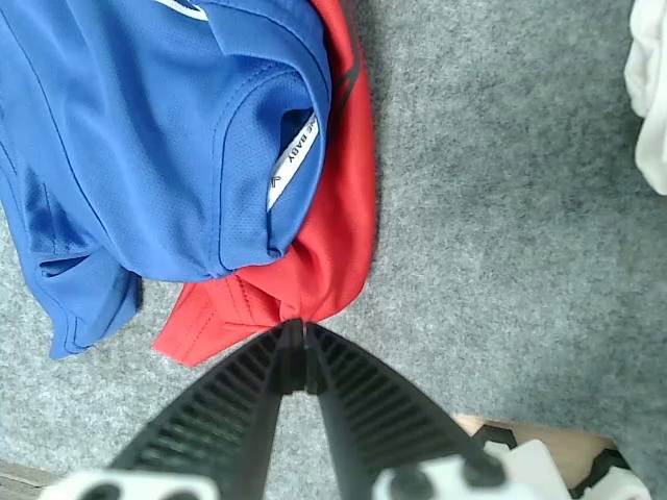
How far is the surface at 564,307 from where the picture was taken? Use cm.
Roughly 21.2 cm

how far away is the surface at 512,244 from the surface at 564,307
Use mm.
Roughly 37 mm

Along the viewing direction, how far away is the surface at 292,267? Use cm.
Roughly 18.8 cm

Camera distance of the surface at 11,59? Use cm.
Roughly 19.4 cm

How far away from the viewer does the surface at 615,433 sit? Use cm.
Roughly 21.5 cm

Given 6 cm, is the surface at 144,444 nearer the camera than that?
No

